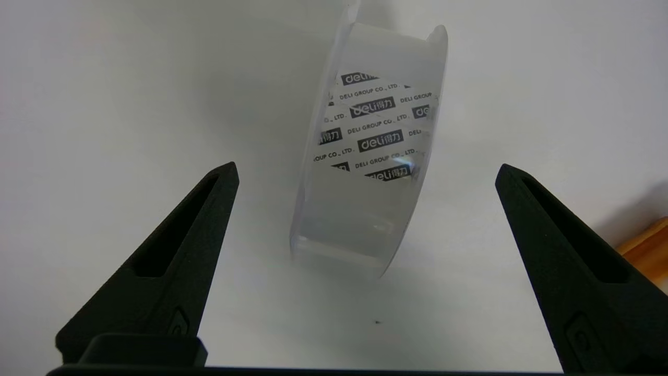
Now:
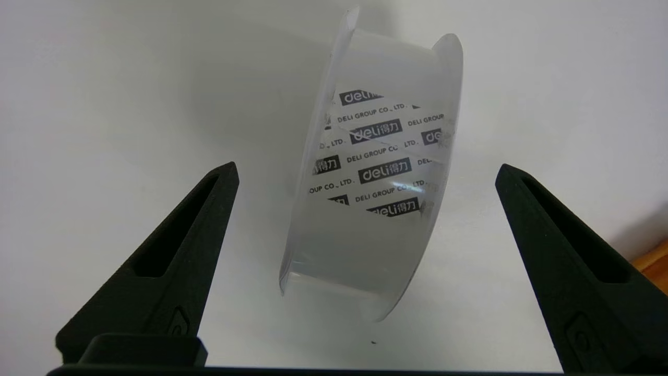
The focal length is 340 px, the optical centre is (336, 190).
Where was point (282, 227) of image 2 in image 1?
[291, 211]
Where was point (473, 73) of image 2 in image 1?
[468, 65]
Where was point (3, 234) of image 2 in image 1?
[37, 218]
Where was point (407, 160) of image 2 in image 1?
[399, 131]
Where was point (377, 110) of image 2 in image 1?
[373, 89]
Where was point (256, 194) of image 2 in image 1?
[267, 180]
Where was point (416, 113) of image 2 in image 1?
[407, 92]
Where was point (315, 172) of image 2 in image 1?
[320, 142]
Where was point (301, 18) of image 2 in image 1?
[308, 16]
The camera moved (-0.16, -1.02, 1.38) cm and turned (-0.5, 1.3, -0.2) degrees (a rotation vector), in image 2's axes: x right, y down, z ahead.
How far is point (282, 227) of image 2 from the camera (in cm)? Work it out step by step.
In image 1: (291, 211)
Lens distortion: small
Corrected for the turn = (291, 211) rotated by (0.5, -1.3, 0.2) degrees = (283, 208)
Shift in y = 208 - 227 = -19 px
Pixels from centre = 208 - 190 = 18 px
Depth = (focal length · move down - pixels from centre · move ahead) / shift = (340 · (-1.02) - 18 · 1.38) / (-19) = (-346.8 - 24.84) / (-19) = -371.64 / (-19) = 19.6 cm
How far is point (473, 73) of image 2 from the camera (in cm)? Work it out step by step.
In image 1: (468, 65)
Lens distortion: small
Corrected for the turn = (468, 65) rotated by (0.5, -1.3, 0.2) degrees = (460, 63)
Shift in x = 460 - 473 = -13 px
Pixels from centre = 460 - 336 = 124 px
Depth = (focal length · move right - pixels from centre · move ahead) / shift = (340 · (-0.16) - 124 · 1.38) / (-13) = (-54.4 - 171.12) / (-13) = -225.52 / (-13) = 17.3 cm
